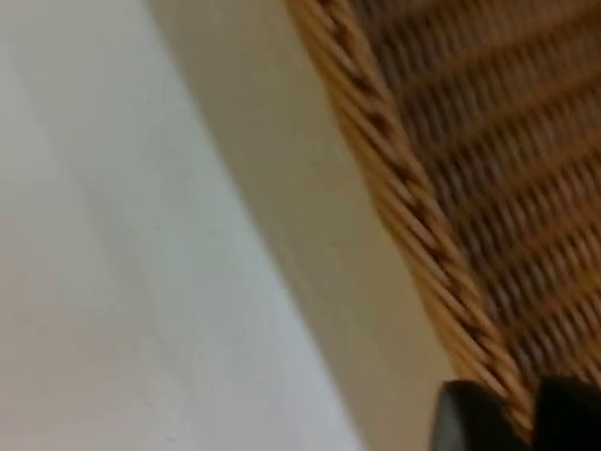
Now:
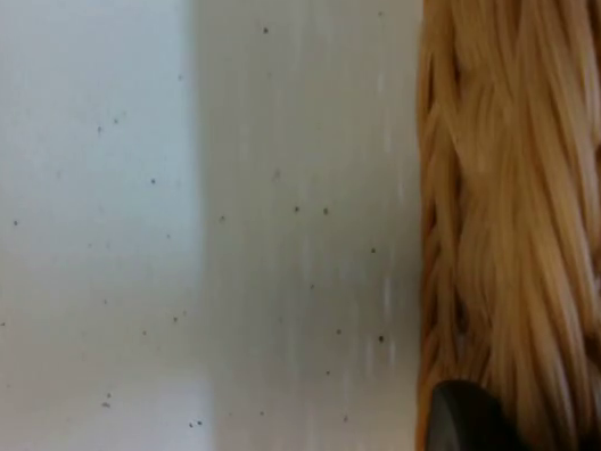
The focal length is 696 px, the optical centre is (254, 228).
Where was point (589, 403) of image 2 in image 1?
moved
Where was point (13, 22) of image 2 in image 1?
[76, 47]
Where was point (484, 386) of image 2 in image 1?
on the gripper
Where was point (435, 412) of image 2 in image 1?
on the gripper
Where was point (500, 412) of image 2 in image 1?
on the gripper
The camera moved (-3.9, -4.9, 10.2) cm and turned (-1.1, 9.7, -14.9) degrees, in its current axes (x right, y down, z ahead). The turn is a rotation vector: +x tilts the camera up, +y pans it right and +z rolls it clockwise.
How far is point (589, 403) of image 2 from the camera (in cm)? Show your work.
In image 1: it moved, so can't triangulate
Estimated depth ≈ 9.6 cm
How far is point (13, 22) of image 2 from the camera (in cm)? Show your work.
In image 1: (76, 47)
Lens distortion: small
With the camera's turn undone = (76, 47) rotated by (1.1, -9.7, 14.9) degrees = (3, -35)
Shift in y = -35 - 22 = -57 px
Pixels from centre = -35 - 228 = -263 px
Depth = (focal length · move down - pixels from centre · move ahead) / shift = (696 · (-4.9) - (-263) · 10.2) / (-57) = (-3410.4 - (-2682.6)) / (-57) = -727.8 / (-57) = 12.8 cm
